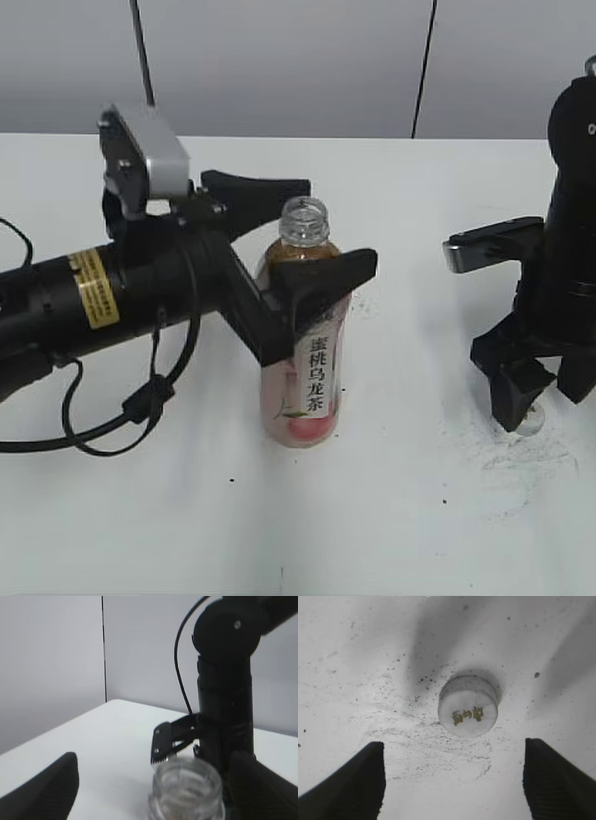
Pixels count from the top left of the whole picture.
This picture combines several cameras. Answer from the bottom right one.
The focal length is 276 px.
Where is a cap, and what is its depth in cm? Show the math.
Location: (468, 705)
Opposite edges: (465, 737), (470, 675)
Span in pixels = sqrt((470 - 465)^2 + (737 - 675)^2) = 62 px
True span: about 3.1 cm
Depth = focal length * true span / span in pixels = 276 * 3.1 / 62 = 13.8 cm
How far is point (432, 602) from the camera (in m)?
0.11
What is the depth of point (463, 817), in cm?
19.0
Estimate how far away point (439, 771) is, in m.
0.17
